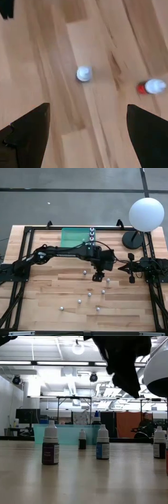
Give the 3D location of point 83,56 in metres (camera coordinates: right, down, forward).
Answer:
(-0.001, -0.037, 0.241)

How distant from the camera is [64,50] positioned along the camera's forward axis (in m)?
0.24

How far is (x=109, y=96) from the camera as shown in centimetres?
23.9

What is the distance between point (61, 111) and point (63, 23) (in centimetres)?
12.1

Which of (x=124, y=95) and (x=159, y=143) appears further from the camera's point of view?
(x=124, y=95)

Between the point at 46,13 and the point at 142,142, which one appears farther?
the point at 46,13

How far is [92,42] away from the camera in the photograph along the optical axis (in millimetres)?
245

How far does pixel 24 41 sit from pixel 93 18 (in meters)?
0.10

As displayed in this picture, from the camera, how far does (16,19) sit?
0.24 m

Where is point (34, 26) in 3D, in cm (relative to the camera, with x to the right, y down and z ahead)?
(-6.8, -8.0, 23.9)

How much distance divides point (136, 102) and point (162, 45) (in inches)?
3.62

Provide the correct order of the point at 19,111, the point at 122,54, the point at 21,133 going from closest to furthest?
the point at 21,133
the point at 19,111
the point at 122,54

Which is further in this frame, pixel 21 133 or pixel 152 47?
pixel 152 47

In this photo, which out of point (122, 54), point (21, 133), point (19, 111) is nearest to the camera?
point (21, 133)

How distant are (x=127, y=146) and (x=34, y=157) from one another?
18.2 cm

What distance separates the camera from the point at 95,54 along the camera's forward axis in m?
0.24

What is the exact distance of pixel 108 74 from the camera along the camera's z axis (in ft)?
0.80

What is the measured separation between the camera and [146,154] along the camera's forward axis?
83 mm

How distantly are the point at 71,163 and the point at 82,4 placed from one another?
0.22m

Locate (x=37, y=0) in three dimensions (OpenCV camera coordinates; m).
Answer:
(-0.065, -0.118, 0.243)

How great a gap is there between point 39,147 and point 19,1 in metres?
0.23

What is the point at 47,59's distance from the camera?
9.28 inches

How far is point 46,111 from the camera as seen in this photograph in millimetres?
95
